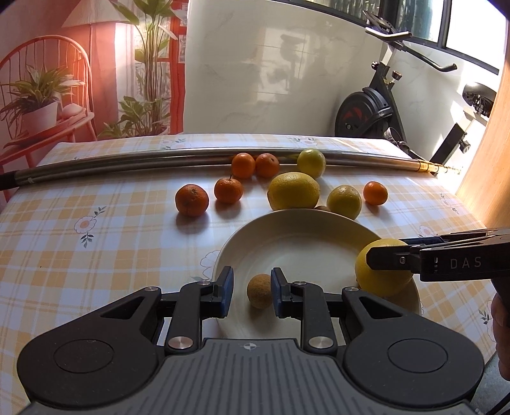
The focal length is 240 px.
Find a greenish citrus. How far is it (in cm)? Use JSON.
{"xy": [311, 163], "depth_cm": 34.9}
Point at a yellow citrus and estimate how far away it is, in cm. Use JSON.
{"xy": [344, 201], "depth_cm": 27.8}
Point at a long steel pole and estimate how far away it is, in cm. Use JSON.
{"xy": [127, 161], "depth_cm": 32.3}
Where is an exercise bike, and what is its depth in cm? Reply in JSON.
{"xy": [366, 112], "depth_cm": 113.6}
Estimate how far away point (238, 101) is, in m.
1.342
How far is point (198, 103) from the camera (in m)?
1.281
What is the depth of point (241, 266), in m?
0.217
